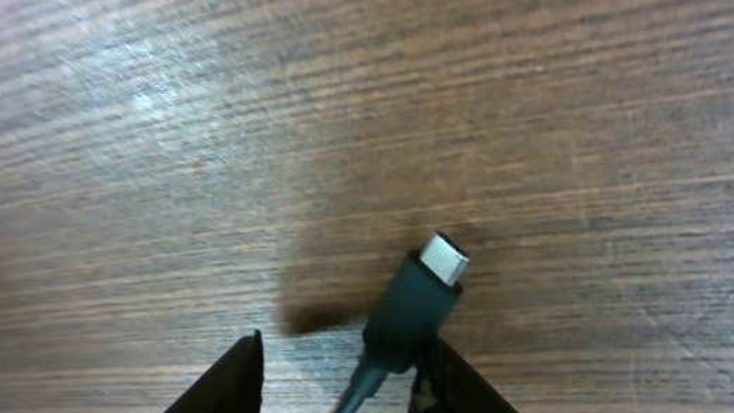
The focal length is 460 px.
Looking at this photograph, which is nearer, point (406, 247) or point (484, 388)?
point (484, 388)

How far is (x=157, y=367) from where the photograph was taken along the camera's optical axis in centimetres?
11.5

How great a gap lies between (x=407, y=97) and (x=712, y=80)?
4.9 centimetres

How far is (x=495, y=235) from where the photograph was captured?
0.291 feet

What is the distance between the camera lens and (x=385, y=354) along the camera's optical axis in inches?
3.88

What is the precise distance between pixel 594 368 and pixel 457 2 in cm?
7.5

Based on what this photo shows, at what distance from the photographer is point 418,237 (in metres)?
0.091

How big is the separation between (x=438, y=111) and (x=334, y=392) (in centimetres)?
6.8

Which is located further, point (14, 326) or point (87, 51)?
point (14, 326)

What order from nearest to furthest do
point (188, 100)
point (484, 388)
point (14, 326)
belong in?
point (484, 388), point (188, 100), point (14, 326)

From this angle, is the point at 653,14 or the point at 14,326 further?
the point at 14,326

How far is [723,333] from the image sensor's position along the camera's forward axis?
3.40 inches

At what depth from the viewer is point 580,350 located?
0.092 m

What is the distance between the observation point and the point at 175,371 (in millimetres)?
114

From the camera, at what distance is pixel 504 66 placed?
0.079 meters

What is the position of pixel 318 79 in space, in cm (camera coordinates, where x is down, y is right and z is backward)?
(-2.4, -0.9, -8.6)

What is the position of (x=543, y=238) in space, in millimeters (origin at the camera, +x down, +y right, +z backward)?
(6, 33, -87)

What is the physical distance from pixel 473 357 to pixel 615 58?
0.063 meters

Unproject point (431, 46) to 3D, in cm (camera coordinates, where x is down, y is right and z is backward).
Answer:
(-2.8, 1.1, -8.0)

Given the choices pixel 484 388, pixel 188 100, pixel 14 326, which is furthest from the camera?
pixel 14 326

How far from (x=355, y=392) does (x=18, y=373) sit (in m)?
0.100

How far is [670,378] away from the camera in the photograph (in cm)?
9.1

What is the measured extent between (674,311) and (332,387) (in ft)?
0.235
